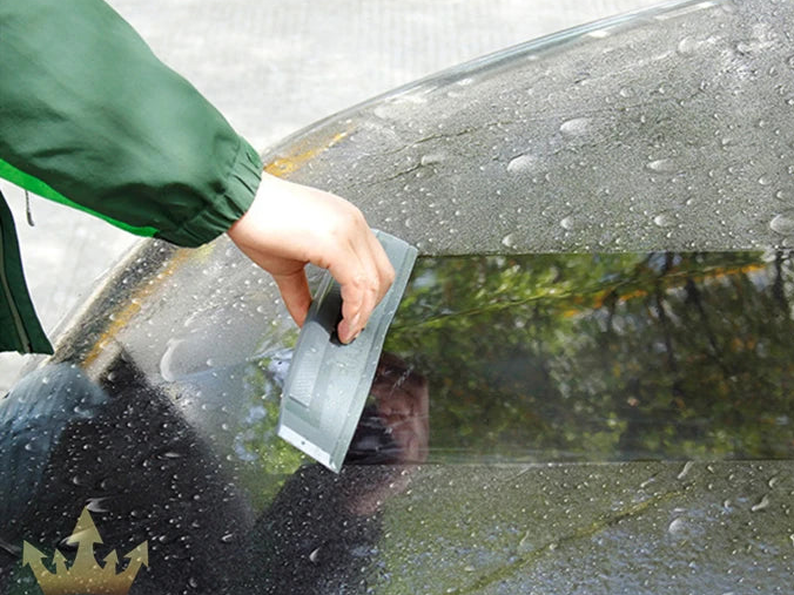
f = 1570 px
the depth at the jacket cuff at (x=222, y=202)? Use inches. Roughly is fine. 42 inches
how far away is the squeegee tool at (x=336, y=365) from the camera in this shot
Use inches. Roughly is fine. 43 inches
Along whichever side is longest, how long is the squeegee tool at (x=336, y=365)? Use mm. 162 millimetres
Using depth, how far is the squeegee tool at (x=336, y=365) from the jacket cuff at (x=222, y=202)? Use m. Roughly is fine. 0.14 metres
